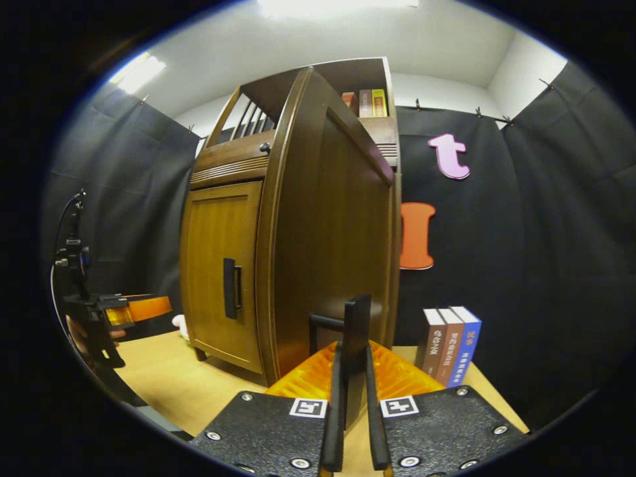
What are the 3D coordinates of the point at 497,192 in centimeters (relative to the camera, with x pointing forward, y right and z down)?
(67.2, 78.7, -24.6)

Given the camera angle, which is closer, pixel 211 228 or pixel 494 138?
pixel 211 228

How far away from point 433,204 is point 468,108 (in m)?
0.779

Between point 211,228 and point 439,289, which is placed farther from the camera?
point 439,289

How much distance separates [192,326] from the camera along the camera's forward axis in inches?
19.99

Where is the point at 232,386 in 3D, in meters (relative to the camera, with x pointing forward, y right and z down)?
(0.435, -0.273, 0.478)

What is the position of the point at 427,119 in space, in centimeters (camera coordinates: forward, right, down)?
(79.2, 51.2, -68.2)

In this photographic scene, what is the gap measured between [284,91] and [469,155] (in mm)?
860

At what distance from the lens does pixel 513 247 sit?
2.057 feet

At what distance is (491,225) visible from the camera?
0.679 metres

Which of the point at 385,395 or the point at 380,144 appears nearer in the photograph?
the point at 385,395

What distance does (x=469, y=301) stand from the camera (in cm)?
68.6

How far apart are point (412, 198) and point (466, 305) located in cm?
57.5

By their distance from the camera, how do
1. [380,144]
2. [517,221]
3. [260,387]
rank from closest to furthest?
[380,144] → [260,387] → [517,221]

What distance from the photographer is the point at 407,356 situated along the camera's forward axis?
59.8cm

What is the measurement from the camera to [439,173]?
0.769 meters

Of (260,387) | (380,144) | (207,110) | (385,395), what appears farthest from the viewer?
(207,110)

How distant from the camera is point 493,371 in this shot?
558 mm

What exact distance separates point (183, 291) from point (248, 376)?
0.352m

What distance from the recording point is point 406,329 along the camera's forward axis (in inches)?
30.54

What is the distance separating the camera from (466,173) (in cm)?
72.8

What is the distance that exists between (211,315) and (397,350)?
0.658 meters

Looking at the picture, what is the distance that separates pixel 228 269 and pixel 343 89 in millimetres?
747
